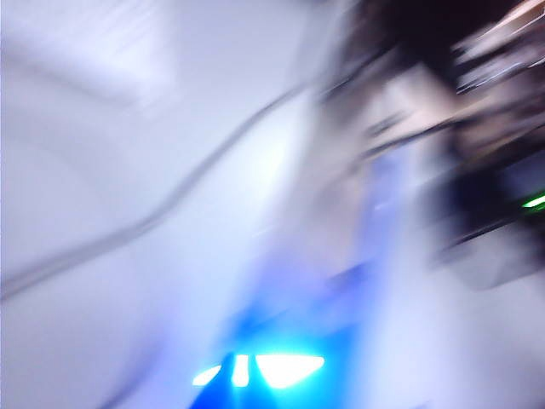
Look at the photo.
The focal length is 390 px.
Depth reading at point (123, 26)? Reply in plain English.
By my estimate, point (123, 26) is 223 mm from the camera.
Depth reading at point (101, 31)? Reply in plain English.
By my estimate, point (101, 31) is 214 mm from the camera.
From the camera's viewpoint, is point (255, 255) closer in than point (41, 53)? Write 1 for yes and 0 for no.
0
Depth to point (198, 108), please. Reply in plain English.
Point (198, 108) sits 246 mm from the camera.
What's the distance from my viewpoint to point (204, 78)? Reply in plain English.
Looking through the camera, point (204, 78) is about 255 mm away.
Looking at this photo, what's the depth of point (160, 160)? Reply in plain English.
Seen from the camera, point (160, 160) lies at a depth of 222 mm.
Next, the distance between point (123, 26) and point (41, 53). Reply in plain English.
From point (123, 26) to point (41, 53) it is 49 mm.
